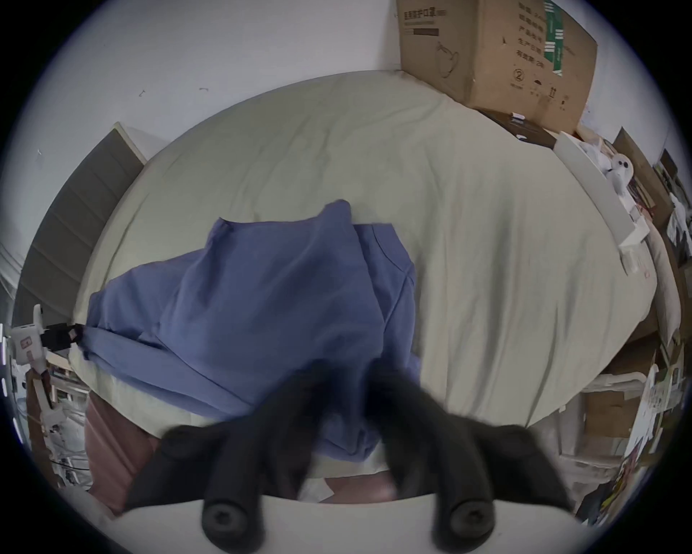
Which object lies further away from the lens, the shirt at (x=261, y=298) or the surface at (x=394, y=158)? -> The surface at (x=394, y=158)
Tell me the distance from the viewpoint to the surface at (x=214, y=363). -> 17.1 centimetres
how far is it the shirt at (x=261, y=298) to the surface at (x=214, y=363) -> 8.6 centimetres
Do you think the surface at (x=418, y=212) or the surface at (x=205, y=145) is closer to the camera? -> The surface at (x=418, y=212)
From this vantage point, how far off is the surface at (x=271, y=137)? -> 33.1 centimetres
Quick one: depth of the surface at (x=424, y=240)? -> 18.3 centimetres
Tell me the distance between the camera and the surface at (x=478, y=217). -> 18.7 centimetres
